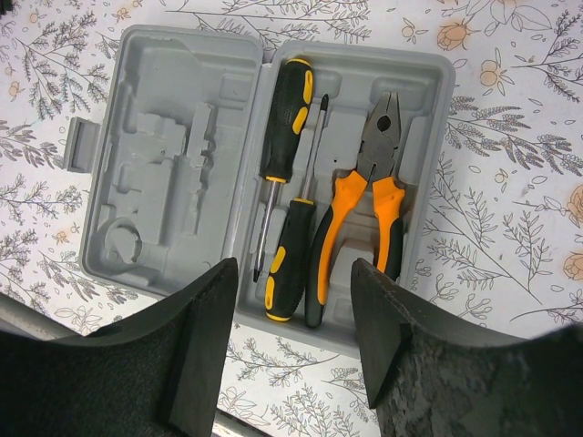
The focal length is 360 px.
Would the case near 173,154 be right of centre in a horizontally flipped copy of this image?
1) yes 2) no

1) yes

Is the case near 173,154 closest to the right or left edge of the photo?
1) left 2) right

1) left

